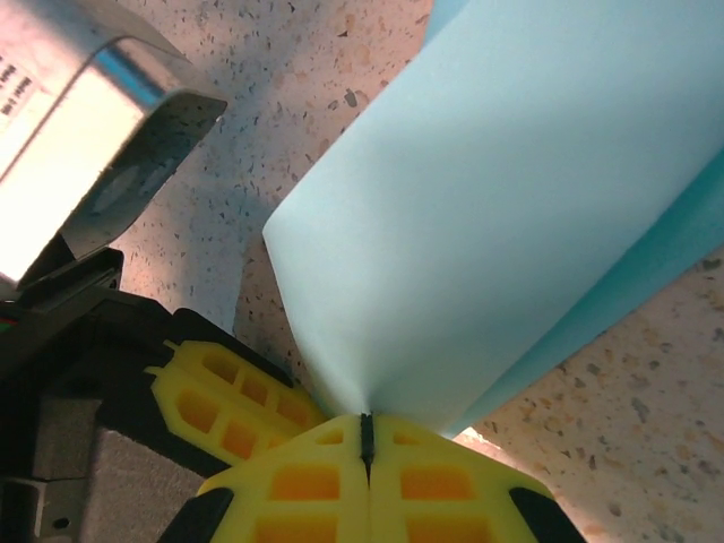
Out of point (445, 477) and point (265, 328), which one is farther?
point (265, 328)

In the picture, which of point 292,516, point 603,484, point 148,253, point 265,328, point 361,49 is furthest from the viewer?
point 148,253

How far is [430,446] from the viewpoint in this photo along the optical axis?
7.6cm

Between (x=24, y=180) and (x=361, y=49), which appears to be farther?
(x=361, y=49)

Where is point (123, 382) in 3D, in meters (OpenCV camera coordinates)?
(-0.050, 0.022, 0.092)

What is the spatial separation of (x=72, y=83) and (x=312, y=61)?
2.77 inches

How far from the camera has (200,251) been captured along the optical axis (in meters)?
0.160

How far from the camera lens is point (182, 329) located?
0.116m

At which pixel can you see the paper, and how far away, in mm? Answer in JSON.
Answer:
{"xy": [509, 204], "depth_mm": 68}

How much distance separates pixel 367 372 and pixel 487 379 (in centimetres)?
2.3

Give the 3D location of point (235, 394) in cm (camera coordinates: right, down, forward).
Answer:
(-3.1, 2.9, 10.8)

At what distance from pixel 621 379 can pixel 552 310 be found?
0.070ft

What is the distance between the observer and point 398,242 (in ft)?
0.258

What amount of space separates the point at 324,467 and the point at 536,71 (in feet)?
0.223

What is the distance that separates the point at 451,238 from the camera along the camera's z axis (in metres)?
0.073

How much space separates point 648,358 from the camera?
0.077m

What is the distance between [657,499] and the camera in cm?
7.9

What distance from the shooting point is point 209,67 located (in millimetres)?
145
